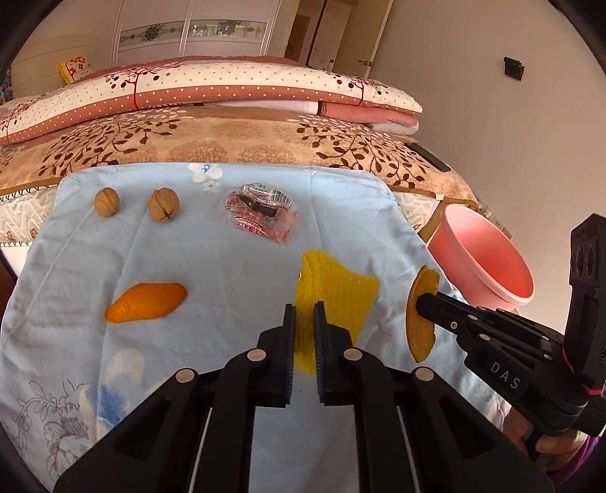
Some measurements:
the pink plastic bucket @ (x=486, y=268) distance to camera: 0.38 metres
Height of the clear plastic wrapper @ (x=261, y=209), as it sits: 0.03 metres
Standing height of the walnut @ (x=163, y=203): 0.03 metres
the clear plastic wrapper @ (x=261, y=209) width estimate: 0.08 metres
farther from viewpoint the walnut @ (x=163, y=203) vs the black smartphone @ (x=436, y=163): the black smartphone
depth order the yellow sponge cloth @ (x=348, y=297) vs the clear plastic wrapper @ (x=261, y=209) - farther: the clear plastic wrapper
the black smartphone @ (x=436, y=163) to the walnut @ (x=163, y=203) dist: 0.68 metres
